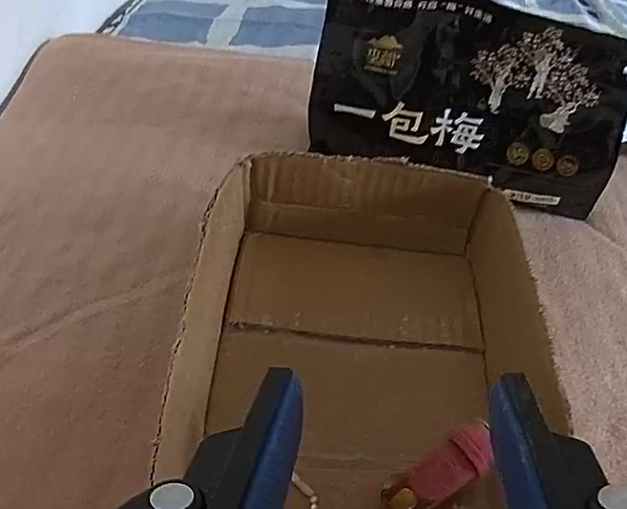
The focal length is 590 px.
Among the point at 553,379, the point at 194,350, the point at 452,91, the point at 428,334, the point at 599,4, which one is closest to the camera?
the point at 553,379

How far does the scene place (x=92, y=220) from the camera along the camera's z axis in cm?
39.2

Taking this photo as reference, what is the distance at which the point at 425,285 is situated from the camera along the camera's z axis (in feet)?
1.208

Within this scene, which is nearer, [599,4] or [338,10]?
[338,10]

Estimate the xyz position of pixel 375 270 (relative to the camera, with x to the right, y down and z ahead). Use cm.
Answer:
(3.9, 1.0, 37.5)

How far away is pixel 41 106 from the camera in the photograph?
476mm

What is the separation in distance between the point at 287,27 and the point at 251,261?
0.397m

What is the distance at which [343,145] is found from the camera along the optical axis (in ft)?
1.422

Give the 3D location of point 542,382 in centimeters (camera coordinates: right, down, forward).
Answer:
(11.0, 6.3, 26.6)

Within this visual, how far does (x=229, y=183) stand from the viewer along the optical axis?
0.342 meters

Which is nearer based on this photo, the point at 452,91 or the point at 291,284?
the point at 291,284

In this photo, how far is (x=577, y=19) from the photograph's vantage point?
32.20 inches

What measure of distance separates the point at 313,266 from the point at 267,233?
4.1 centimetres

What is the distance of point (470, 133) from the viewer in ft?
1.361

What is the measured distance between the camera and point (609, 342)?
35.0 cm

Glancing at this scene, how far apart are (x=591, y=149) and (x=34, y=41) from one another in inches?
20.52

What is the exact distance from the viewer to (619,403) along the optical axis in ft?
1.040

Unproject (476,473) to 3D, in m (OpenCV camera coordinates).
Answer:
(0.067, 0.093, 0.230)

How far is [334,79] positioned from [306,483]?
0.896 ft

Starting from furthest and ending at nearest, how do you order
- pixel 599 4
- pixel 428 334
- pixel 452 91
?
pixel 599 4
pixel 452 91
pixel 428 334

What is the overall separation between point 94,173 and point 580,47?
37.0 cm

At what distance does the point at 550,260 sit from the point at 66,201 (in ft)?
1.162
